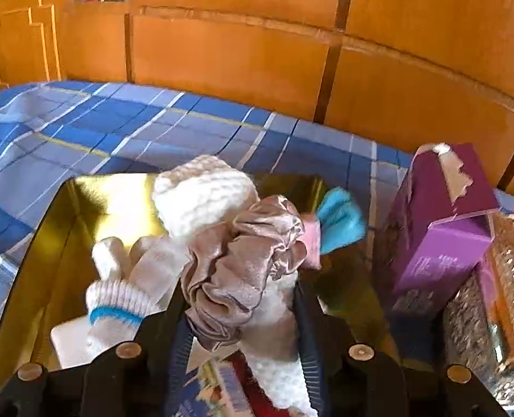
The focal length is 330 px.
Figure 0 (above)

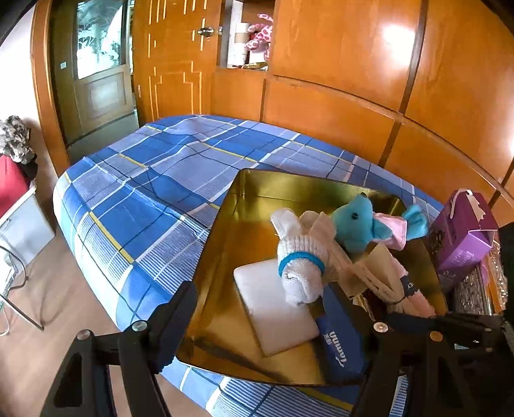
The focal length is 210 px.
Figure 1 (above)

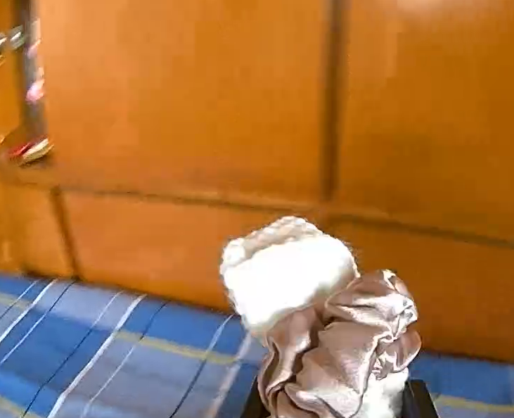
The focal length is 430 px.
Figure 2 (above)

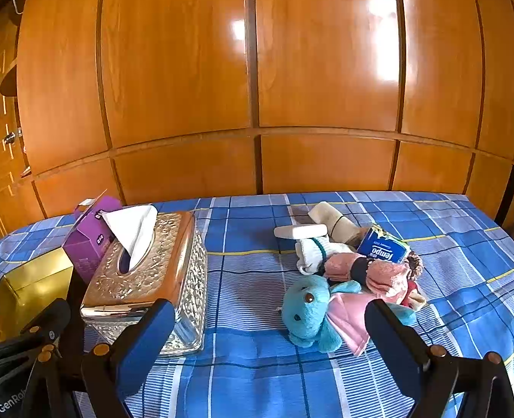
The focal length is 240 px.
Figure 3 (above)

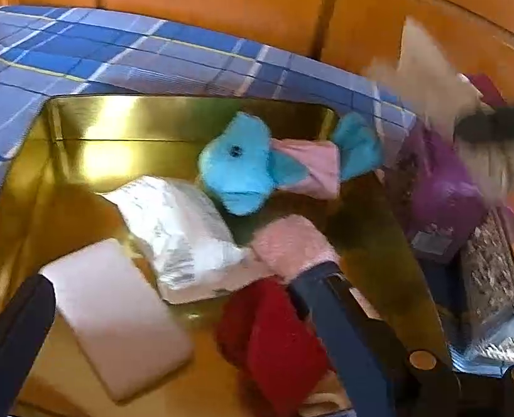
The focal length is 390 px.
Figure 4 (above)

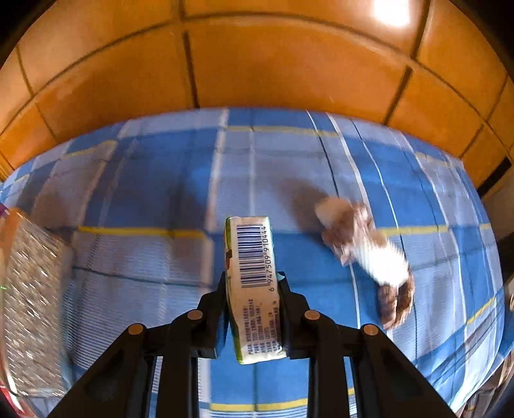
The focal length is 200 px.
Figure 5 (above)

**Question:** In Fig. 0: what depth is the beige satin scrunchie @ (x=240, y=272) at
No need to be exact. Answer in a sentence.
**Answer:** I'd say 9 centimetres.

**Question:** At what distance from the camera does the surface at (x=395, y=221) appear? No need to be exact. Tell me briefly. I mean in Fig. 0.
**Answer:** Somewhere near 29 centimetres.

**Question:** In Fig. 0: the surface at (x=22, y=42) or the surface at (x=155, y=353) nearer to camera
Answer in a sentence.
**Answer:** Pretty sure it's the surface at (x=155, y=353).

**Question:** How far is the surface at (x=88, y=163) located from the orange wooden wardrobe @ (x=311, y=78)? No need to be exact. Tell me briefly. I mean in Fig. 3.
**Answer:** Roughly 62 centimetres in a straight line.

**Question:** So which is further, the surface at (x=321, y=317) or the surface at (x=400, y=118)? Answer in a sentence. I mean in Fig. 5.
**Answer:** The surface at (x=400, y=118) sits farther back.

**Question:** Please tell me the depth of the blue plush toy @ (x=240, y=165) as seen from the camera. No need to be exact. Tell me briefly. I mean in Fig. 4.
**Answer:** Maybe 28 centimetres.

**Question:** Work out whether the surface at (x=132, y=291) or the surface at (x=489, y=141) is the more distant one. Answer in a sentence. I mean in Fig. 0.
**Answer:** The surface at (x=489, y=141) is further away.

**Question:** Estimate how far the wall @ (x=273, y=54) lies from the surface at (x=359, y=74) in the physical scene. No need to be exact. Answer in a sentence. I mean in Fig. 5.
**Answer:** It comes to 15 centimetres.

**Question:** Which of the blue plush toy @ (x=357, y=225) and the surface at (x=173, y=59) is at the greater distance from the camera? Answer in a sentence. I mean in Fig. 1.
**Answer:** The surface at (x=173, y=59) is more distant.

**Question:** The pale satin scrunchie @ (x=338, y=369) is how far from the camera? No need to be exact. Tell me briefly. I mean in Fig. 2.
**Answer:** Roughly 9 centimetres from the viewpoint.

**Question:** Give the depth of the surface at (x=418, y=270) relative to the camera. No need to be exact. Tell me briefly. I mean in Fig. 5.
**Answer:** 16 centimetres from the camera.

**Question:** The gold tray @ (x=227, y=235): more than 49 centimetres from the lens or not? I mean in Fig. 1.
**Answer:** No.

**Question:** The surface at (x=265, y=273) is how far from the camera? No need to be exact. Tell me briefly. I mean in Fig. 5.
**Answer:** 10 centimetres from the camera.

